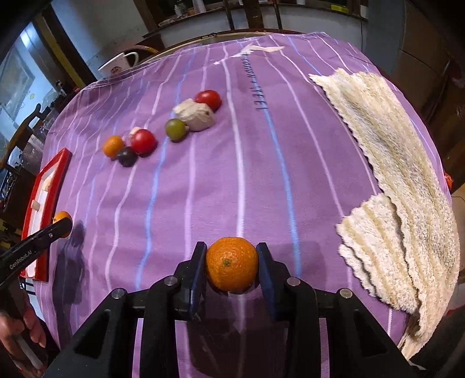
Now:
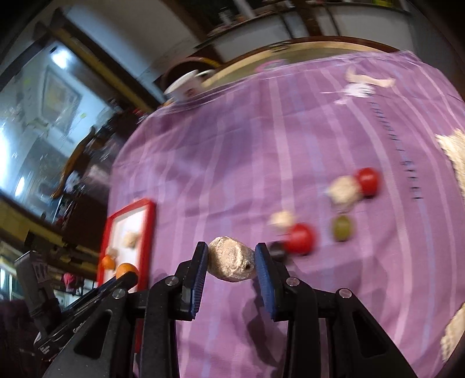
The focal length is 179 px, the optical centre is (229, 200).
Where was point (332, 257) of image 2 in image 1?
[167, 154]
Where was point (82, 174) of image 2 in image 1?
[23, 149]
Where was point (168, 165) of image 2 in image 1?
[86, 125]
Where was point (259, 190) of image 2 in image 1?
[133, 124]
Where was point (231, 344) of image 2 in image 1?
[89, 245]
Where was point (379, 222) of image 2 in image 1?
[215, 124]
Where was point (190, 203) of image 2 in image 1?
[88, 146]
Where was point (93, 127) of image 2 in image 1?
[38, 104]
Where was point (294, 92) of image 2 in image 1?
[190, 62]
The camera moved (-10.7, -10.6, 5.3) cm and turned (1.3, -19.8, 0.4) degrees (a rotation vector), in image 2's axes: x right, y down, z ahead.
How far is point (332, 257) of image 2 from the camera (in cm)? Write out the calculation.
Match in image 1: (167, 154)
Lens distortion: too large to triangulate
Depth by eye ≈ 15.2 cm
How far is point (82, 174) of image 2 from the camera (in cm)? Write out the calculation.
Match in image 1: (23, 149)
Lens distortion: too large to triangulate
Depth by eye ≈ 64.6 cm
